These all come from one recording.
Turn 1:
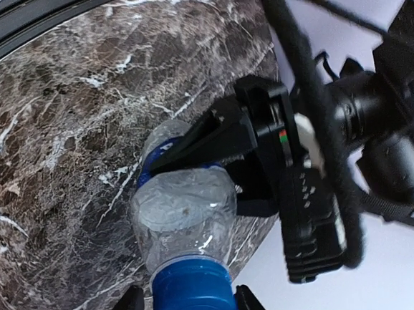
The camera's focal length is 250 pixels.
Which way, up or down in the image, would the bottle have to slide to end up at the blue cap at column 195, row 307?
down
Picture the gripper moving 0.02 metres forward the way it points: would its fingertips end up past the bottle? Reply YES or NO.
NO
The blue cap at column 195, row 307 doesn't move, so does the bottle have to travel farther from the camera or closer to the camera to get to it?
closer
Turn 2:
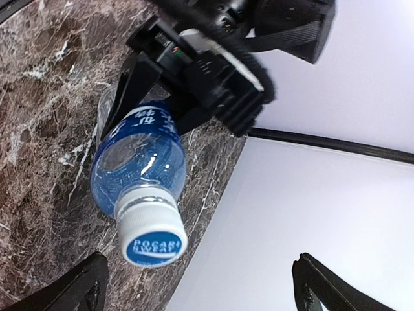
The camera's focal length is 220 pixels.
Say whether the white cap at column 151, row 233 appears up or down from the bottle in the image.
down
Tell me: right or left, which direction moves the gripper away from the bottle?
right
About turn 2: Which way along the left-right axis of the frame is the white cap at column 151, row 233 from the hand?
left
